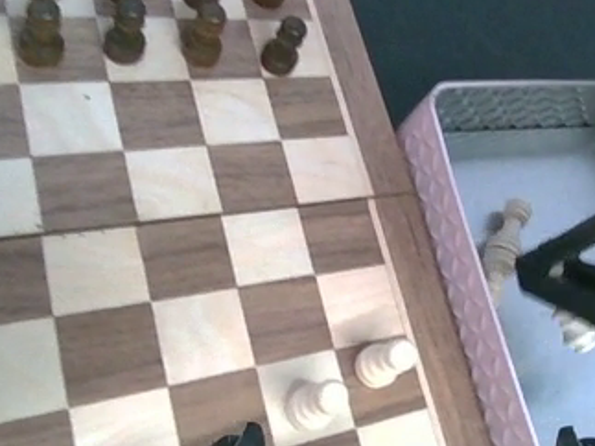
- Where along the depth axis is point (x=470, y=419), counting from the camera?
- From the lens, point (x=470, y=419) is about 0.275 metres away.
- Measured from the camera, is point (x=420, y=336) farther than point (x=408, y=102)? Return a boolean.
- False
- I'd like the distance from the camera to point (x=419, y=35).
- Point (x=419, y=35) has a depth from the camera of 0.380 metres.
